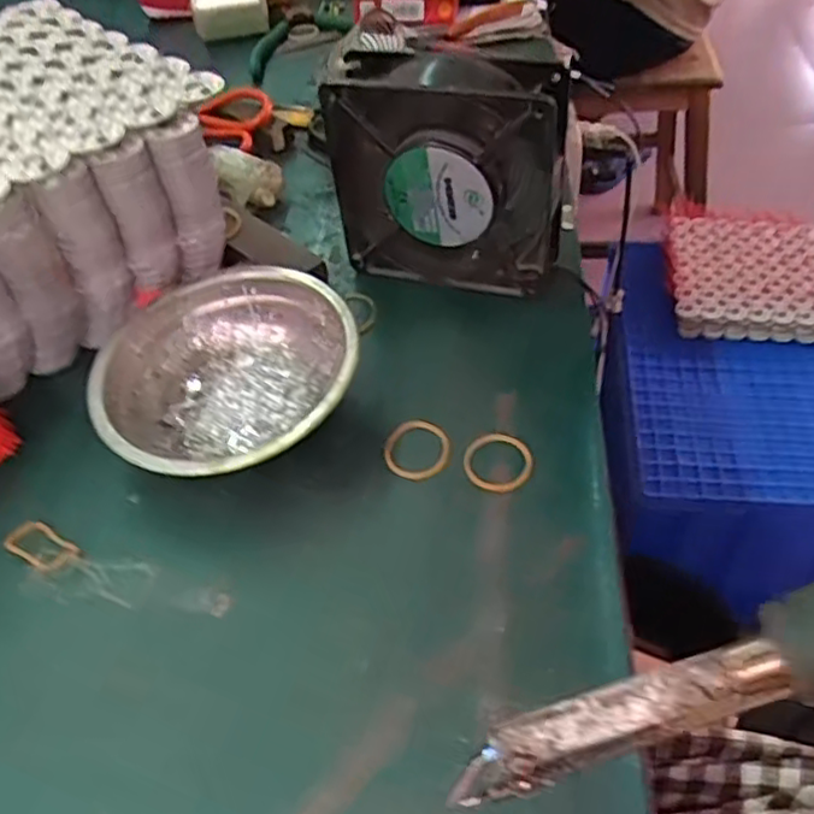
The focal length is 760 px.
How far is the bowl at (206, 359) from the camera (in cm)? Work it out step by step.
Edges: (90, 369), (356, 369)
Real size ≈ 13.2 cm
Size in pixels = 356 − 90 = 266 px
Depth = focal length × real size / size in pixels = 760 × 13.2 / 266 = 37.7 cm
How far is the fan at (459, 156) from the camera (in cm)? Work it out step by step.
Edges: (330, 164), (564, 164)
Real size ≈ 12.9 cm
Size in pixels = 564 − 330 = 234 px
Depth = focal length × real size / size in pixels = 760 × 12.9 / 234 = 41.9 cm
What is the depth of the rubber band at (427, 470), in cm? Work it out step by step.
Edges: (383, 450), (450, 450)
Real size ≈ 3.2 cm
Size in pixels = 450 − 383 = 67 px
Depth = focal length × real size / size in pixels = 760 × 3.2 / 67 = 36.3 cm
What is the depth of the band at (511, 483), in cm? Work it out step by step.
Edges: (463, 463), (534, 463)
Real size ≈ 3.4 cm
Size in pixels = 534 − 463 = 71 px
Depth = focal length × real size / size in pixels = 760 × 3.4 / 71 = 36.4 cm
